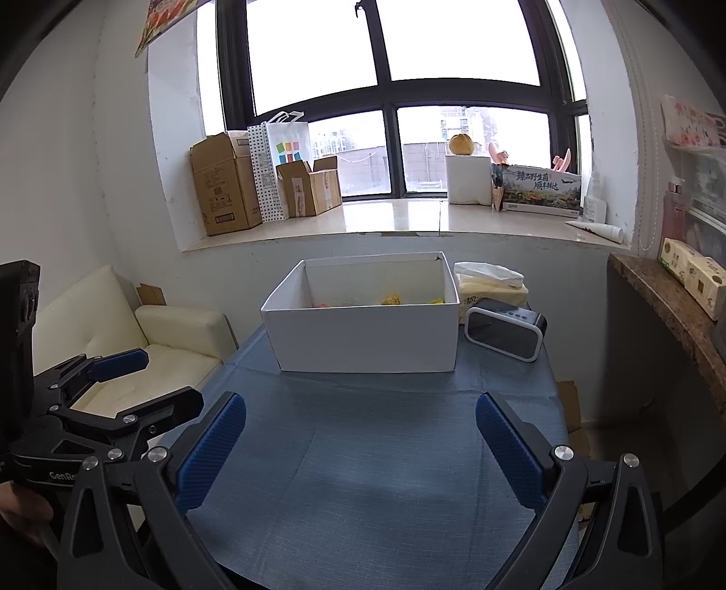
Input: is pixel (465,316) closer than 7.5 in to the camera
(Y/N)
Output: N
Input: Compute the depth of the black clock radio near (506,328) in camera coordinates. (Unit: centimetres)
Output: 39.1 cm
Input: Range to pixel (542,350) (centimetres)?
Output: 40.2 cm
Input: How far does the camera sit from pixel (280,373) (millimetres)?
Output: 448 mm
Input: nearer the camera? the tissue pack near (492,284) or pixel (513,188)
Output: the tissue pack near (492,284)
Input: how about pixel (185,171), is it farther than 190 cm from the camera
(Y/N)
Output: N
